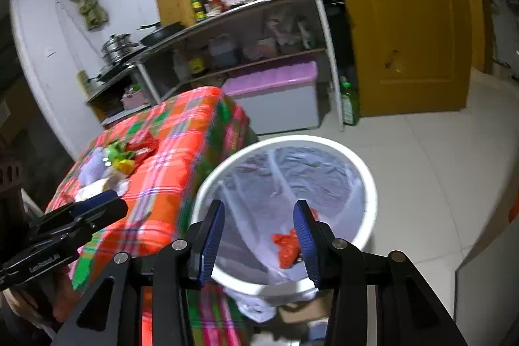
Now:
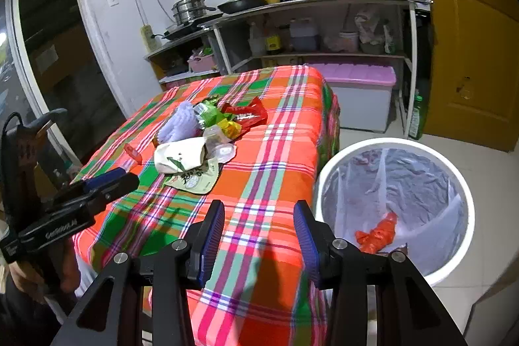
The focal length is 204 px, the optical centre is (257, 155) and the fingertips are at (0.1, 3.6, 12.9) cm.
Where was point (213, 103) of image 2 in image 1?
[115, 145]
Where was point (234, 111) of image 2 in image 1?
[133, 149]
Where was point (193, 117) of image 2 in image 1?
[100, 161]
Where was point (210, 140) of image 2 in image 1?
[113, 178]
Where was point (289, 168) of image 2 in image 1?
[160, 191]
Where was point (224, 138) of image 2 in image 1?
[122, 175]
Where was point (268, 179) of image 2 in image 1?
[145, 204]
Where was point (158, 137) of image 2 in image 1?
[80, 183]
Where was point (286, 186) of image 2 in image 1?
[155, 208]
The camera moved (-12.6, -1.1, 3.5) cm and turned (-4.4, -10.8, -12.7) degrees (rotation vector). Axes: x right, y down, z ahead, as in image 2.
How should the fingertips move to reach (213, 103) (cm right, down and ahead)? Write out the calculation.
Same point in image 1: (115, 145)
Lens distortion: too large to triangulate
Depth by eye ≈ 33.4 cm
Right of the camera ≈ -7.5 cm
Down from the camera ≈ -9.0 cm
From the fingertips = (right, down, depth) − fingertips = (-7.5, -9.0, 33.4) − (0.1, 3.6, 12.9) = (-7.6, -12.6, 20.5) cm
Between the fingers? no
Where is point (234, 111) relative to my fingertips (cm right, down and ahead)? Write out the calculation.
Same point in image 1: (133, 149)
Lens distortion: too large to triangulate
Depth by eye ≈ 35.4 cm
Right of the camera = (x − centre x) × depth / focal length = (234 − 257) × 35.4 / 204 = -4.0 cm
Down from the camera = (y − centre y) × depth / focal length = (111 − 155) × 35.4 / 204 = -7.6 cm
From the fingertips = (right, down, depth) − fingertips = (-4.0, -7.6, 35.4) − (0.1, 3.6, 12.9) = (-4.1, -11.2, 22.5) cm
Between the fingers? no
